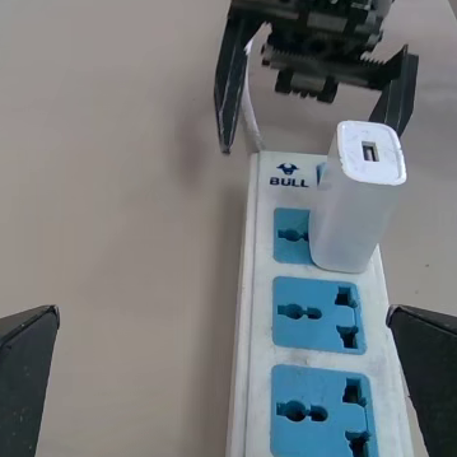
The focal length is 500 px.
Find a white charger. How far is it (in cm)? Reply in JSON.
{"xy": [362, 181], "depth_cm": 16.6}
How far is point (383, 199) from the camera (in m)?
0.169
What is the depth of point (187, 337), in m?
0.218
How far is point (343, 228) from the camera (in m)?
0.182
